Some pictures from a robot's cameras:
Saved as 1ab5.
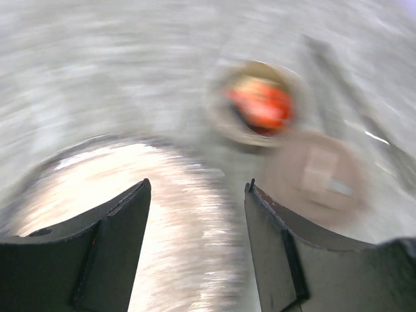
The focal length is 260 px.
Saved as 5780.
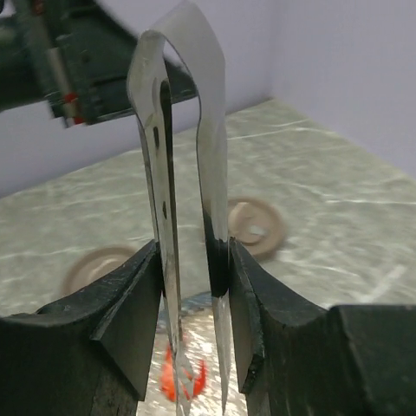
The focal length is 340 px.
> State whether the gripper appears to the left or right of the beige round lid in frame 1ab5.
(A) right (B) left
(B)
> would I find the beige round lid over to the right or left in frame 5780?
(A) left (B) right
(A)
